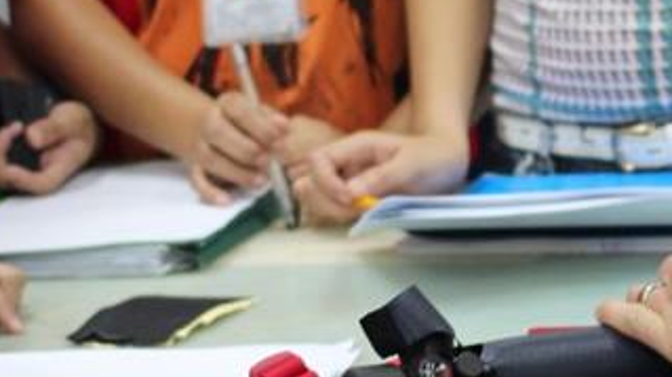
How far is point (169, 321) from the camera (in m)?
2.043
